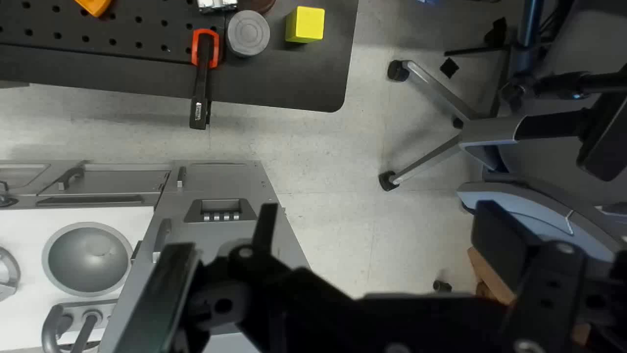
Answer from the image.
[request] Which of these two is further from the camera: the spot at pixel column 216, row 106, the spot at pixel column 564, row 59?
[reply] the spot at pixel column 216, row 106
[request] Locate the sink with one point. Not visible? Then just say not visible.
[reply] column 88, row 257
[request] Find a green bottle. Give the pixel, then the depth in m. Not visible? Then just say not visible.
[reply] not visible
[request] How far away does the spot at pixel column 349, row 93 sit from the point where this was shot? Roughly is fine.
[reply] 1.19m
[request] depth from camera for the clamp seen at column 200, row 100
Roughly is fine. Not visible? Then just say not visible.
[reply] 0.39m
